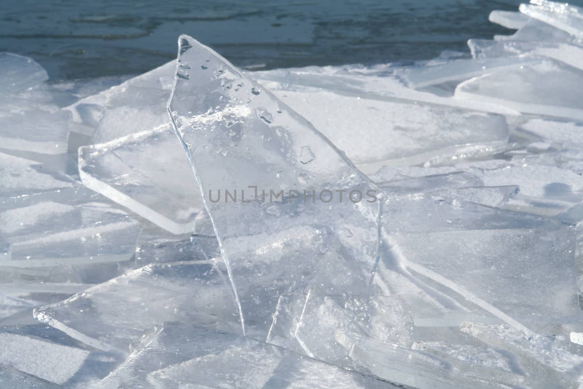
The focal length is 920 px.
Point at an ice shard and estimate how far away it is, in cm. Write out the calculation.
Position in the image: (278, 171)
Endpoints: (180, 38), (339, 292)
Size in pixels = sqrt((339 - 180)^2 + (292 - 38)^2) = 300 px
Real size: about 45.0 cm
Distance from the camera = focal length * real size / size in pixels = 920 * 45.0 / 300 = 138.0 cm
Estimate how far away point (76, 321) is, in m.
1.365
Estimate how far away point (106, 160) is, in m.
1.705
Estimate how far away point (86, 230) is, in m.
1.590
